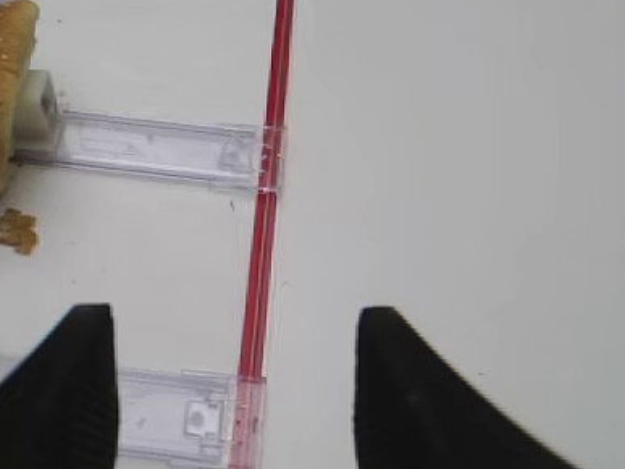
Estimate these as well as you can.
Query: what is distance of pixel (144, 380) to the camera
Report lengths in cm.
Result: 34.0 centimetres
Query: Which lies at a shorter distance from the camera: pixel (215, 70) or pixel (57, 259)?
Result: pixel (57, 259)
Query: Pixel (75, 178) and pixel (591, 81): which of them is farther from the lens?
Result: pixel (591, 81)
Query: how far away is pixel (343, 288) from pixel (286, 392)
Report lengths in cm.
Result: 5.6 centimetres
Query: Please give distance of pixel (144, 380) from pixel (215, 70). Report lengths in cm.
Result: 17.7 centimetres
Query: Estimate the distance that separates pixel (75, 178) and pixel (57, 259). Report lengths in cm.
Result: 4.5 centimetres
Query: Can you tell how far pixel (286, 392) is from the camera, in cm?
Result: 34.8 centimetres
